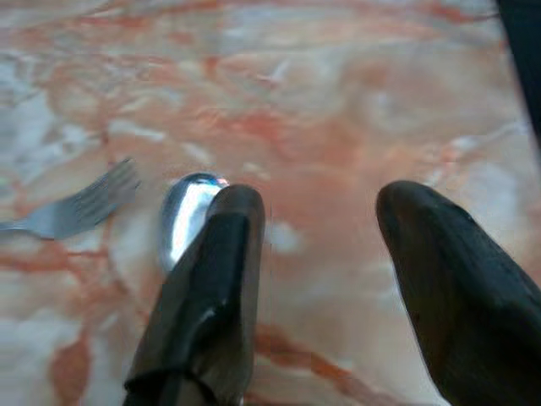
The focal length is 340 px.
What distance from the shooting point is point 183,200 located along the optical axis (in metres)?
0.15

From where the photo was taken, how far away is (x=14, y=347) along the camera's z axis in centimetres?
12.8

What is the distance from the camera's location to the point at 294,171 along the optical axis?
0.635 ft

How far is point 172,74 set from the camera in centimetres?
25.3

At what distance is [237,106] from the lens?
23.1cm

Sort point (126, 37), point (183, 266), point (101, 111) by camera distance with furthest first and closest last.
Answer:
1. point (126, 37)
2. point (101, 111)
3. point (183, 266)

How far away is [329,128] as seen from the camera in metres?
0.22

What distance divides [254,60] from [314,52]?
5.2 cm

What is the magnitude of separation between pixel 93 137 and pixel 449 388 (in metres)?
0.21

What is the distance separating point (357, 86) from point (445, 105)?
6.4cm

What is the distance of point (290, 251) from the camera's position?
15.9 centimetres

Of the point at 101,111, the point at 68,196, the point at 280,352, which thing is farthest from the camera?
the point at 101,111

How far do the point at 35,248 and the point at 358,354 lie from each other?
0.15 meters

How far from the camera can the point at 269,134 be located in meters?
0.21

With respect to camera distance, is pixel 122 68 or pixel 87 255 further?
pixel 122 68

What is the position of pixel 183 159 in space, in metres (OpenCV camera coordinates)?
(-0.049, -0.023, 0.196)

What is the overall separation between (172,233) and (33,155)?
0.11 metres

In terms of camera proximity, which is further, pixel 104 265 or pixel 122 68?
pixel 122 68

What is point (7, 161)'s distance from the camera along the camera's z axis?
0.622 ft

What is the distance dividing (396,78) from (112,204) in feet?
0.73

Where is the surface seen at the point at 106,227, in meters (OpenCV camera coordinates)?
(-0.077, 0.013, 0.163)

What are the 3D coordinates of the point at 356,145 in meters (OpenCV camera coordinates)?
(0.055, -0.033, 0.209)

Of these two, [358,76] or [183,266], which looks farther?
[358,76]
